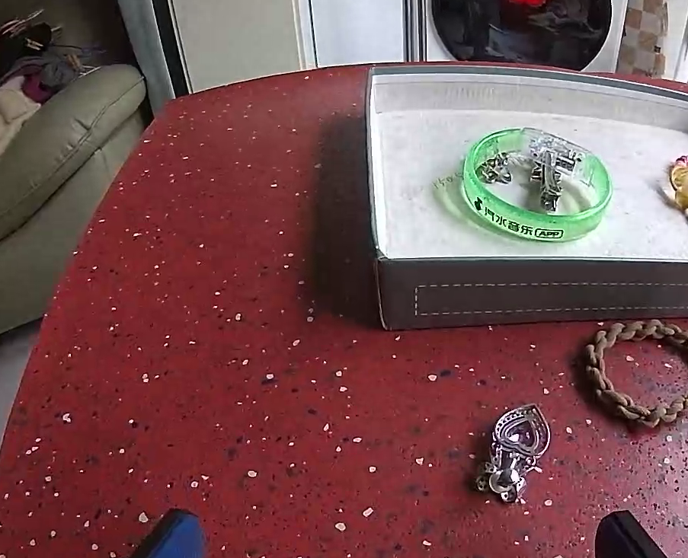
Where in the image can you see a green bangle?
[536, 182]

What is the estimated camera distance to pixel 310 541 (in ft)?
0.401

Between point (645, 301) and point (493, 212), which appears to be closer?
point (645, 301)

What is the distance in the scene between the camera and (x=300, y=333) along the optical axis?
182 millimetres

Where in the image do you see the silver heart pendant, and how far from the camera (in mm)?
(509, 452), 128 mm

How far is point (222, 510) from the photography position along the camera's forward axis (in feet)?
0.438

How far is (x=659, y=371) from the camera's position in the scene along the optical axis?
14.8cm

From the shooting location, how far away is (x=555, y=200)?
0.213 meters

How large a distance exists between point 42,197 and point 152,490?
79.2 cm

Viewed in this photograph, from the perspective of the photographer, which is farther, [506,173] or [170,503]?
[506,173]

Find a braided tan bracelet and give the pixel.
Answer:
(654, 372)

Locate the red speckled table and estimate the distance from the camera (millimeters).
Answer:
[242, 391], 166 millimeters

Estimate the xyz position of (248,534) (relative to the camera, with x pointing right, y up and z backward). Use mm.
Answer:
(-31, -76, -126)

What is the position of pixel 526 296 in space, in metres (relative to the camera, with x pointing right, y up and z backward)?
(0.065, -0.005, -0.159)

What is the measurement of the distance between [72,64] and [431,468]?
3.717 feet

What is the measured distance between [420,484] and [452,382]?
4.0cm

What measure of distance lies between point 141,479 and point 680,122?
42.6 cm

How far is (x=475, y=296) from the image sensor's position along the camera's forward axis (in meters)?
0.161

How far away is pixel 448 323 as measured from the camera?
172 mm

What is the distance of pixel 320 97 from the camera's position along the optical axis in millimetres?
368

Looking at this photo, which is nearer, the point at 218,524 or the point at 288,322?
the point at 218,524
